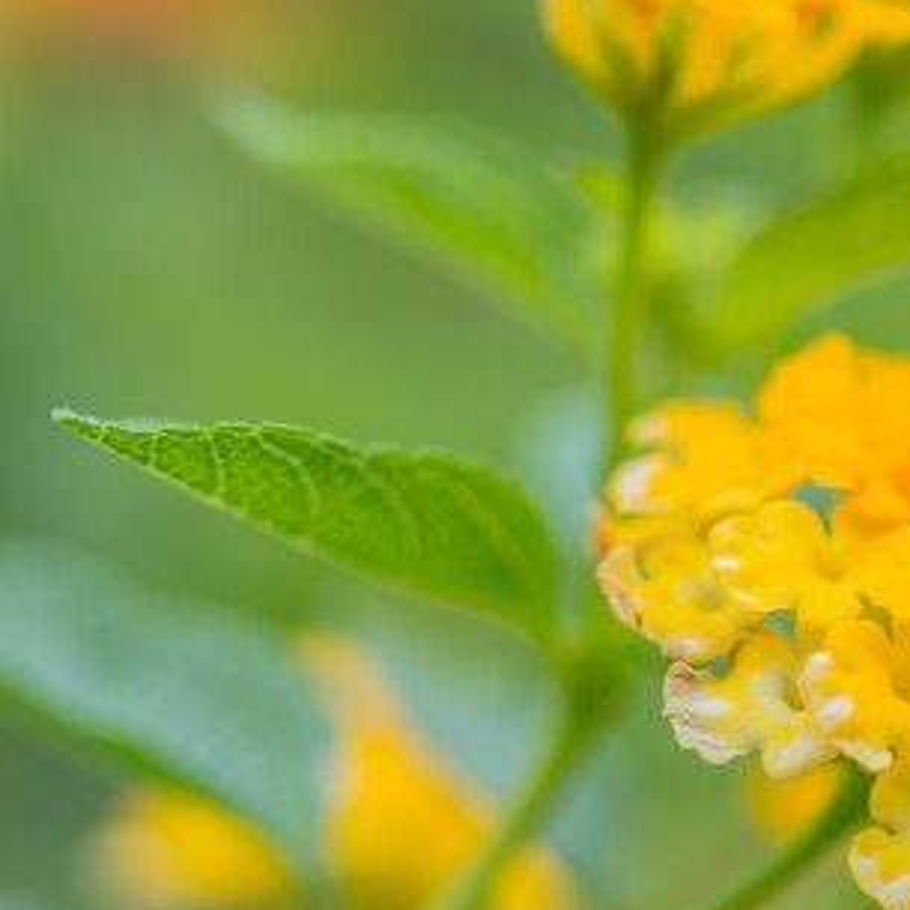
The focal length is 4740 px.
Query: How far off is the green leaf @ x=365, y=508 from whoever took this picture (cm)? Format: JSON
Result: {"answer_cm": 20.1}
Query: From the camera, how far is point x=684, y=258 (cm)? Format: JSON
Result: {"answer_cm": 22.3}
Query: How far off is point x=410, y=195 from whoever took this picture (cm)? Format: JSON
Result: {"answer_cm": 21.8}
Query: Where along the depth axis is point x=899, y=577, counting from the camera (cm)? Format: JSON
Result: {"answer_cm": 19.2}
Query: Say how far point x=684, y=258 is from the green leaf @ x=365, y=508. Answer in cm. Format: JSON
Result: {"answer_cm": 2.8}
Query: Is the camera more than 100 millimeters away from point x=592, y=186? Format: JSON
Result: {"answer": true}
